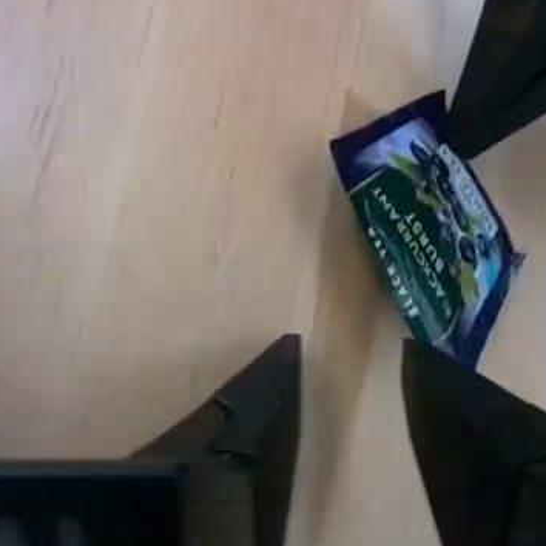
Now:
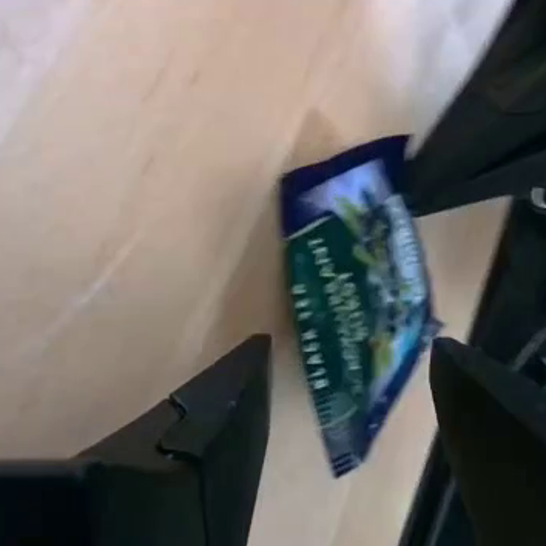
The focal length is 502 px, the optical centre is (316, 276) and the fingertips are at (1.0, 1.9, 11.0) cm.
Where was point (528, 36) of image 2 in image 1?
out of view
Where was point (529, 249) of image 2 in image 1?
out of view
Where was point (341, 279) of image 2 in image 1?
[408, 220]
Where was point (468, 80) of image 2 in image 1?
[479, 21]
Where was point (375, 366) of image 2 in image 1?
[462, 294]
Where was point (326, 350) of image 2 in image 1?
[409, 282]
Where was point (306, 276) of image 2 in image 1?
[375, 220]
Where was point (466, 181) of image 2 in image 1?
[505, 112]
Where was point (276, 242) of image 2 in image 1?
[346, 198]
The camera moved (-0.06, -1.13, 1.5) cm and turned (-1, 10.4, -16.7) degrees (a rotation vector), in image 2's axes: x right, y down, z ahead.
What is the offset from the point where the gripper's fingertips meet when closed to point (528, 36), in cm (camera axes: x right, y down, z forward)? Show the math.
Same point in image 1: out of view, so can't triangulate
Estimated depth: about 11.7 cm
Right of the camera = (x - centre x) * depth / focal length = (528 - 316) * 11.7 / 502 = 4.9 cm
Down from the camera = (y - centre y) * depth / focal length = (36 - 276) * 11.7 / 502 = -5.6 cm
From the fingertips = (right, down, depth) - fingertips = (4.9, -5.6, 11.7) - (1.0, 1.9, 11.0) = (3.9, -7.5, 0.7) cm
Between the fingers? no
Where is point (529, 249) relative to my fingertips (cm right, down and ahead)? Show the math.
Same point in image 1: out of view, so can't triangulate
Estimated depth: about 22.2 cm
Right of the camera = (x - centre x) * depth / focal length = (529 - 316) * 22.2 / 502 = 9.4 cm
Down from the camera = (y - centre y) * depth / focal length = (249 - 276) * 22.2 / 502 = -1.2 cm
From the fingertips = (right, down, depth) - fingertips = (9.4, -1.2, 22.2) - (1.0, 1.9, 11.0) = (8.4, -3.1, 11.2) cm
Between the fingers? no
